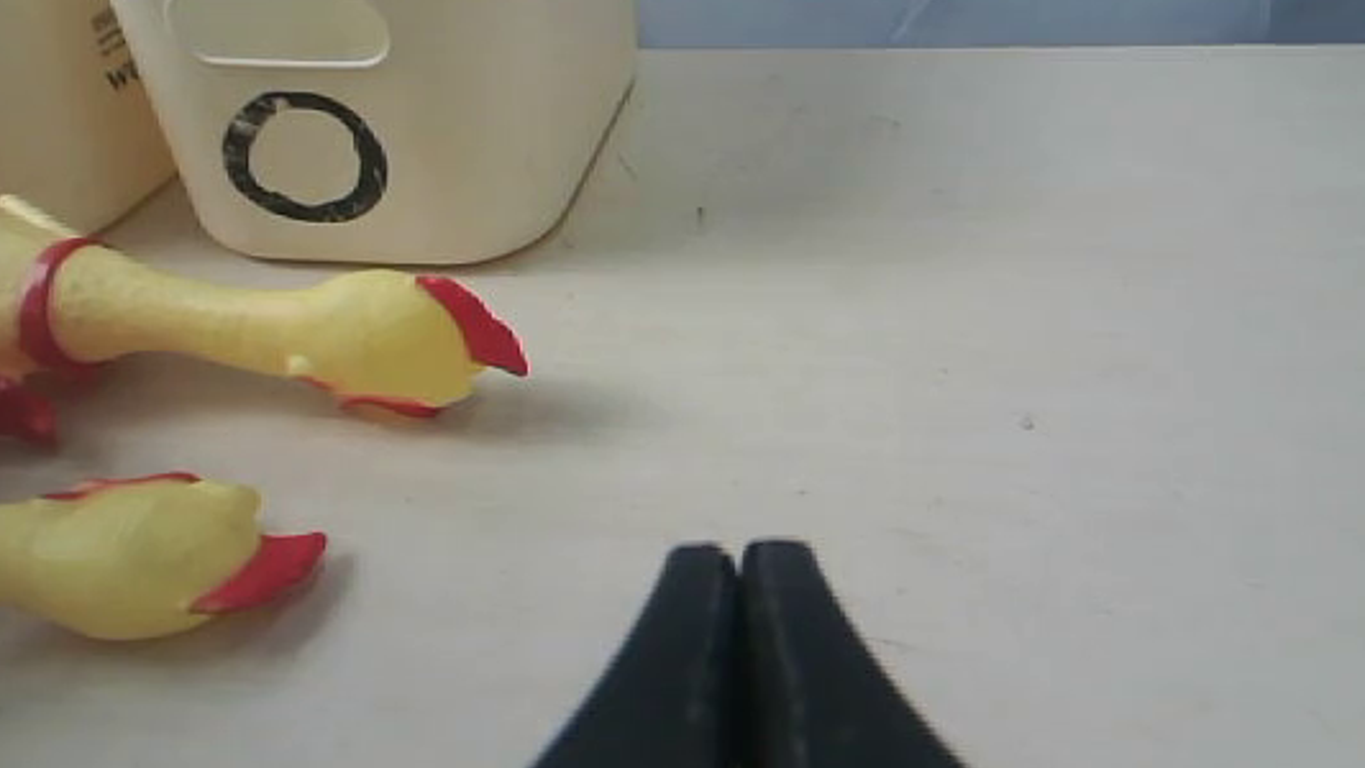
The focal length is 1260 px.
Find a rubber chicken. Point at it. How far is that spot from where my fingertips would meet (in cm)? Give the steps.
Where the fingertips would meet: at (735, 633), depth: about 12.0 cm
Rubber chicken: at (108, 556), depth: about 34.1 cm
Forward = object depth - fingertip depth = 34.1 - 12.0 = 22.1 cm
Right of the fingertips: about -16.9 cm
Down from the fingertips: about 3.7 cm
Total distance = sqrt(forward^2 + right^2 + down^2) = sqrt(22.1^2 + (-16.9)^2 + 3.7^2) = 28.1 cm
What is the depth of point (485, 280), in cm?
50.2
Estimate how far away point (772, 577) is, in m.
0.11
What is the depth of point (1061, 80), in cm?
63.4
